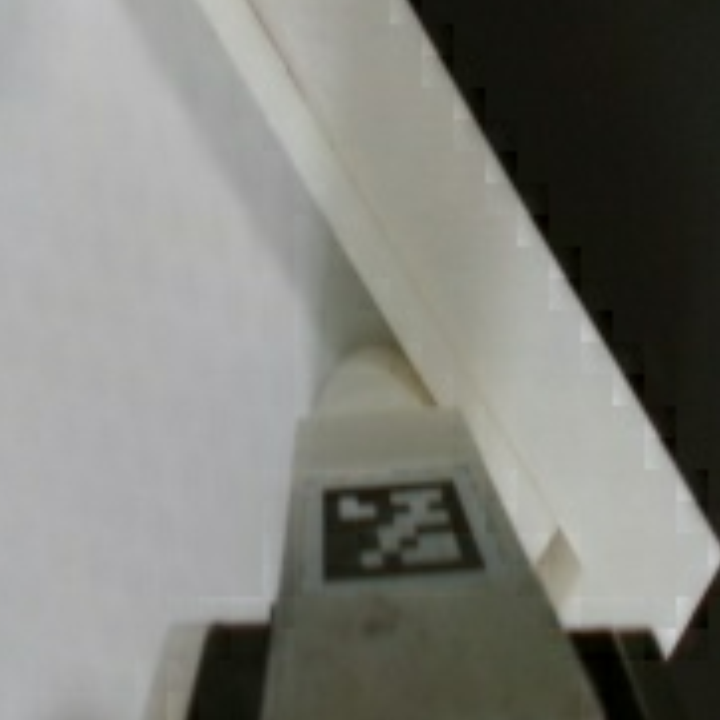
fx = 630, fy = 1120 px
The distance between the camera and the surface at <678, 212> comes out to 0.144 m.
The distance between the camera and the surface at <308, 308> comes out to 0.149 m.
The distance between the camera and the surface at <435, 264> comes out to 0.122 m.
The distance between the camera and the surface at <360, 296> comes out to 0.149 m.
